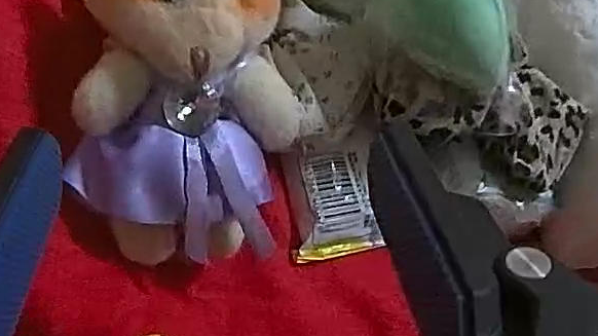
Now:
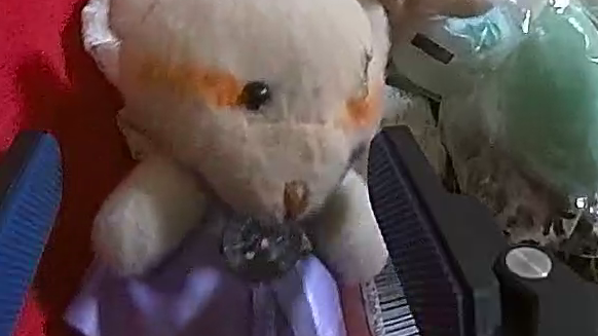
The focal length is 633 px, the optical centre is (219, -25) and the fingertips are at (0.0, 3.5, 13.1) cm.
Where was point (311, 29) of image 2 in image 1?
out of view
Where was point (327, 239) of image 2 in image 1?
[244, 109]
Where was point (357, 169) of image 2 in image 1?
[260, 52]
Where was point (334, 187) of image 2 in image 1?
[235, 61]
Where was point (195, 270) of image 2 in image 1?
[144, 128]
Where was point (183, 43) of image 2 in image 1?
out of view
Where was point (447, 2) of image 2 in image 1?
out of view
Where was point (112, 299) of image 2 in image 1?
[88, 155]
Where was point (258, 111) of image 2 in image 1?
[171, 2]
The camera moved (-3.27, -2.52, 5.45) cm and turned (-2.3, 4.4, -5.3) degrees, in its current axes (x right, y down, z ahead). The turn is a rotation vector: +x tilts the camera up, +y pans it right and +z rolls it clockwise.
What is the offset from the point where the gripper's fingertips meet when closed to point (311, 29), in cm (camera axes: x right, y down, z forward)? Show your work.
In image 1: out of view, so can't triangulate
Estimated depth ≈ 11.6 cm
Right of the camera = (x − centre x) × depth ÷ focal length = (311 − 219) × 11.6 ÷ 633 = 1.7 cm
Down from the camera = (y − centre y) × depth ÷ focal length = (29 − (-25)) × 11.6 ÷ 633 = 1.0 cm
From the fingertips = (right, down, depth) − fingertips = (1.7, 1.0, 11.6) − (0.0, 3.5, 13.1) = (1.7, -2.5, -1.5) cm
Between the fingers? no
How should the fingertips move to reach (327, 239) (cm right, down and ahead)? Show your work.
In image 1: (244, 109)
Lens distortion: too large to triangulate
Estimated depth ≈ 12.1 cm
Right of the camera ≈ 2.2 cm
Down from the camera ≈ 5.4 cm
From the fingertips = (right, down, depth) − fingertips = (2.2, 5.4, 12.1) − (0.0, 3.5, 13.1) = (2.2, 1.9, -1.0) cm
Between the fingers? maybe
